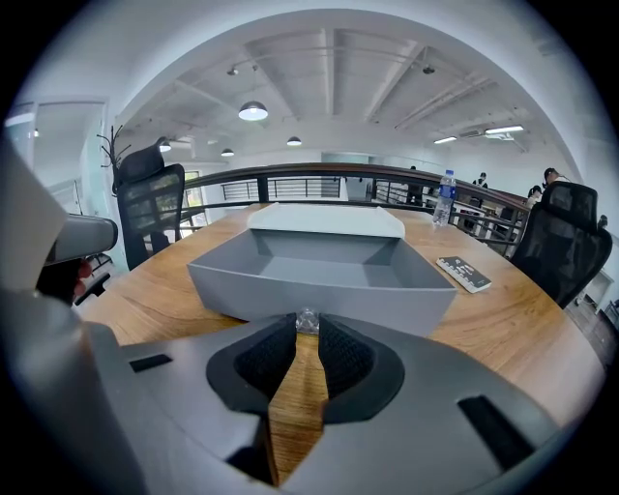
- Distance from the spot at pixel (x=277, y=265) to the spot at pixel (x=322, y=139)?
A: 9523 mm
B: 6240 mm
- B: 6240 mm
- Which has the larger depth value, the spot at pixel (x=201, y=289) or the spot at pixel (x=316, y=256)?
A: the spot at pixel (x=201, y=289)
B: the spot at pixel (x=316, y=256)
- B: the spot at pixel (x=316, y=256)
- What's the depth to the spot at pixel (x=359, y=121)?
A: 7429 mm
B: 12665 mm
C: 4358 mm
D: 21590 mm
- C: 4358 mm
